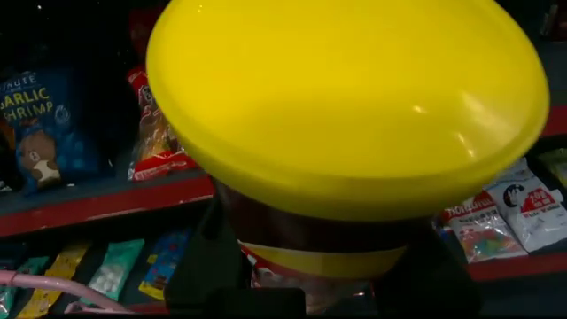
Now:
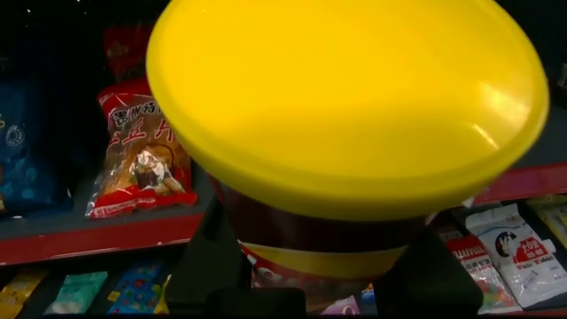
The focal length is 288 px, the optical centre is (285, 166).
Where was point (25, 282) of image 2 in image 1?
[74, 250]
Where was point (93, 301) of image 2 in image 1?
[135, 263]
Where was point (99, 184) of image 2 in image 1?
[136, 153]
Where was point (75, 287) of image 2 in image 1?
[118, 253]
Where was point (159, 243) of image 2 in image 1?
[193, 199]
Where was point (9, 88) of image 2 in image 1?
[52, 72]
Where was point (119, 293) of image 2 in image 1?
[156, 256]
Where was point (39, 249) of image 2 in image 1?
[93, 209]
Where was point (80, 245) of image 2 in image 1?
[126, 205]
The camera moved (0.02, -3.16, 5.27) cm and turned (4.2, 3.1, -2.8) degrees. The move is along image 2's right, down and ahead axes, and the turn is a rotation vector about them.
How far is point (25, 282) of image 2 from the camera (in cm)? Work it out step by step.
Same point in image 1: (74, 250)
Lens distortion: small
Corrected for the turn = (74, 250) rotated by (-4.2, -3.1, 2.8) degrees = (39, 266)
Shift in y = 266 − 282 = -16 px
Pixels from centre = 266 − 166 = 100 px
Depth = (focal length × move down − pixels from centre × move ahead) ÷ shift = (288 × (-3.16) − 100 × 5.27) ÷ (-16) = (-910.08 − 527) ÷ (-16) = -1437.08 ÷ (-16) = 89.8 cm
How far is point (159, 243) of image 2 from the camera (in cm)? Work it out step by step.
Same point in image 1: (193, 199)
Lens distortion: small
Corrected for the turn = (193, 199) rotated by (-4.2, -3.1, 2.8) degrees = (172, 216)
Shift in y = 216 − 243 = -27 px
Pixels from centre = 216 − 166 = 50 px
Depth = (focal length × move down − pixels from centre × move ahead) ÷ shift = (288 × (-3.16) − 50 × 5.27) ÷ (-27) = (-910.08 − 263.5) ÷ (-27) = -1173.58 ÷ (-27) = 43.5 cm
